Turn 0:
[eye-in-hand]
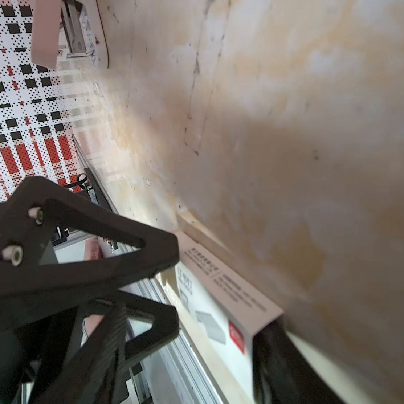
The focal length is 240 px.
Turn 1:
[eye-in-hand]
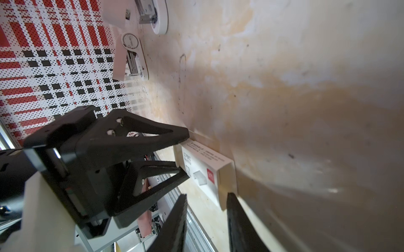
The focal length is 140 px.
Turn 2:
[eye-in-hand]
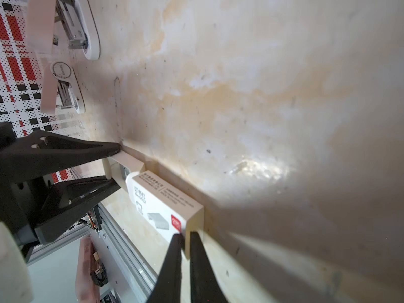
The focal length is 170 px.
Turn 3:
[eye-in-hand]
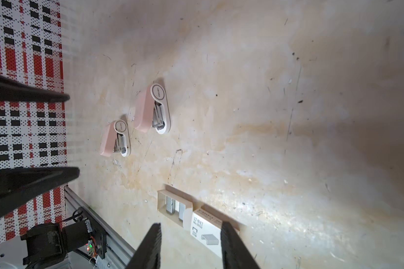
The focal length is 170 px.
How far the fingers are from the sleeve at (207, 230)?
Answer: 10 cm.
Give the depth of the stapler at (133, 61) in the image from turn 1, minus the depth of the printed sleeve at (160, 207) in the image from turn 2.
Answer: 12 cm.
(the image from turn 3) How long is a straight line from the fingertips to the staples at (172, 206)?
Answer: 15 cm.
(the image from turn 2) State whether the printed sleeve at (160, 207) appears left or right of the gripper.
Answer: Left.
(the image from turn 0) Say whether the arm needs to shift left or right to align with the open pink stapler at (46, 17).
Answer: Left.
